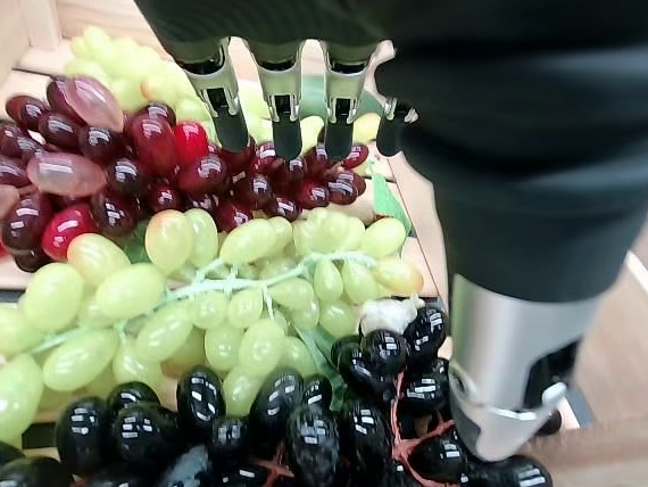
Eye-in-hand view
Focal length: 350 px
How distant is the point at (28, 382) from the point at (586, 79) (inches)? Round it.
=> Roughly 8 in.
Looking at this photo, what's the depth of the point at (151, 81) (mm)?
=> Roughly 241 mm.
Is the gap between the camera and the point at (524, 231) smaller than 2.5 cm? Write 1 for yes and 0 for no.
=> 0
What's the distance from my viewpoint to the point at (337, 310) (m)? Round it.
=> Roughly 0.20 m.
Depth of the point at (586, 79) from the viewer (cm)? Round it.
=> Roughly 4 cm.
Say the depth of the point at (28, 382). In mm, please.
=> Roughly 142 mm.
